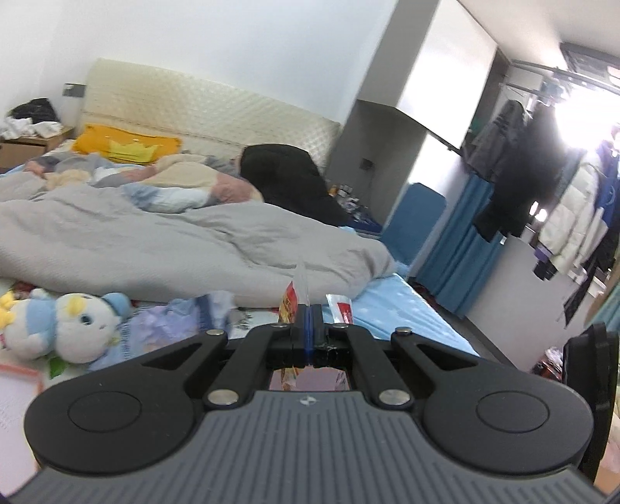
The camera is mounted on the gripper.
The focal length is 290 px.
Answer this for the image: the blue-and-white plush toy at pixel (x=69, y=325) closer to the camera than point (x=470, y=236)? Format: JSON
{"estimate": true}
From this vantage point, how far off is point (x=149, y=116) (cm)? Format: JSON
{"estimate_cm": 147.7}
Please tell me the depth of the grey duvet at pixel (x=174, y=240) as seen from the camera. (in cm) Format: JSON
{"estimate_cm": 71.6}
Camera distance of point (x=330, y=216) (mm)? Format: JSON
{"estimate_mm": 1258}
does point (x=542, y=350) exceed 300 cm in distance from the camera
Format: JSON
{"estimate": false}
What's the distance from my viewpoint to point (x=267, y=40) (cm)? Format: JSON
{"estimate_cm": 161.5}
